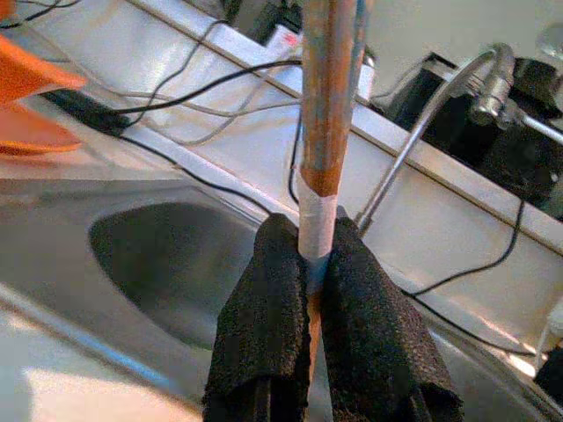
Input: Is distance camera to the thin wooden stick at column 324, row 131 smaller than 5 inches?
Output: Yes
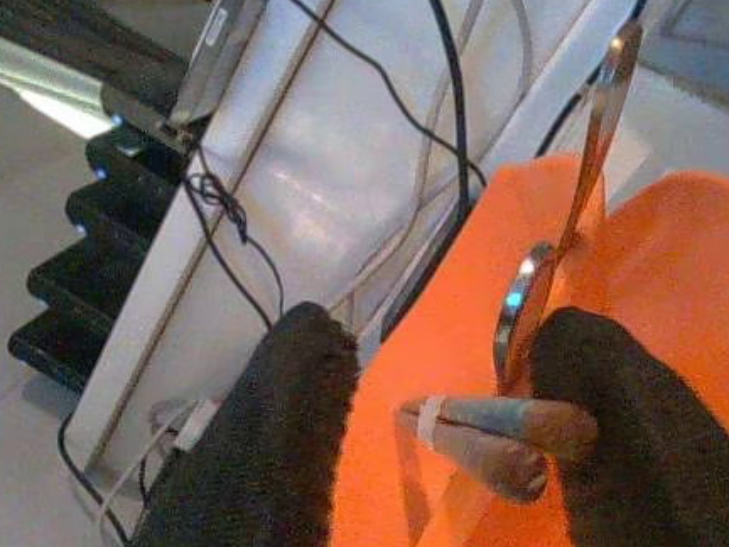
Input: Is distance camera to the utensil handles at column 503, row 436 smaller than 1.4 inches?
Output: No
